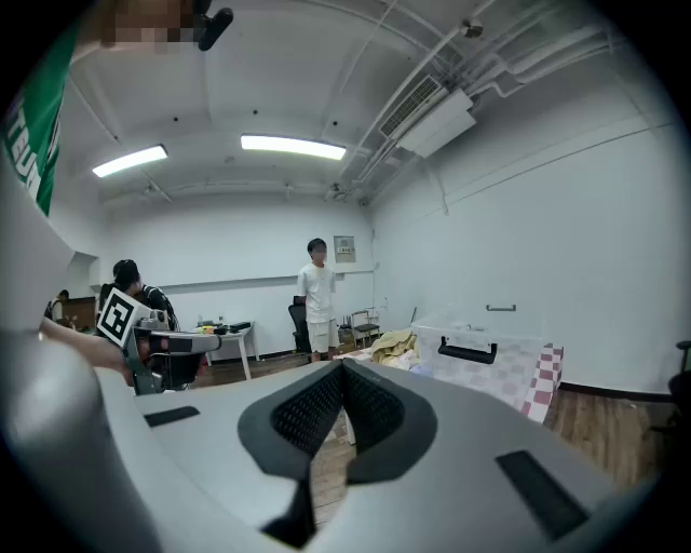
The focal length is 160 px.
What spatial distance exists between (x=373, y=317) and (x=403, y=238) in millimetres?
1745

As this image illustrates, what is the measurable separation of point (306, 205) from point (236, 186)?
1322mm

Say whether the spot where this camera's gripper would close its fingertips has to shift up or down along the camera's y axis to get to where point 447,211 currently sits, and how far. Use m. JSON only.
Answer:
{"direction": "up", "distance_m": 0.978}

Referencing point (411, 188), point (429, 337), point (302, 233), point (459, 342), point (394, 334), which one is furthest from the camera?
point (302, 233)

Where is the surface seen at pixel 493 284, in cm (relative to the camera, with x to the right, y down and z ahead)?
(165.1, 4.9, 143.0)

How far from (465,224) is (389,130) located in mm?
1446

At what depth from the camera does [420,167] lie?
211.9cm

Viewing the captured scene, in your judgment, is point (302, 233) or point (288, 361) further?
point (302, 233)

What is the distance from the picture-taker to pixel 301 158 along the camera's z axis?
7.366 feet

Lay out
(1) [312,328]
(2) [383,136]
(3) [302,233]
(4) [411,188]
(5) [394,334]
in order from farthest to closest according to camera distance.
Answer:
(3) [302,233] → (4) [411,188] → (2) [383,136] → (1) [312,328] → (5) [394,334]

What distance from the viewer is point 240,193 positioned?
98.60 inches

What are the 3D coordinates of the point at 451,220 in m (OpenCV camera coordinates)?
(1.407, -0.776, 1.843)

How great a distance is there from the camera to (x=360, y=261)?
11.109ft

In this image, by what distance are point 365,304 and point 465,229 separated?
231.7 centimetres

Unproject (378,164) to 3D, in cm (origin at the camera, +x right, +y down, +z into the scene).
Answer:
(55.3, -187.4, 229.8)

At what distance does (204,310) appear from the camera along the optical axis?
2268mm

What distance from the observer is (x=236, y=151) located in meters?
1.801

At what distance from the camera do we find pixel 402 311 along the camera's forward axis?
284.2 centimetres

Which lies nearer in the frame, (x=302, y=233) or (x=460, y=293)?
(x=460, y=293)

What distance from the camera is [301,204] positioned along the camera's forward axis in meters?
2.964

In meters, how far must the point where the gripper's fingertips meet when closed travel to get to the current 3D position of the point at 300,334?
2.358

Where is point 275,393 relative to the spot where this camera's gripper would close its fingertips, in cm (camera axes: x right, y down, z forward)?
(-2.3, -0.3, -4.6)

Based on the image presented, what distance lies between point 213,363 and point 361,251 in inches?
141.26

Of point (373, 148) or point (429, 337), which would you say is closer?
point (429, 337)

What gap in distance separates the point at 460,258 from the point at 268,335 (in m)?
3.199

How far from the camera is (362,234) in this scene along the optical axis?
135.59 inches

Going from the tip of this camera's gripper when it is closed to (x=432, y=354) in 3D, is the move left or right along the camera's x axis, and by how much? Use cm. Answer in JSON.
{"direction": "right", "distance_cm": 31.4}
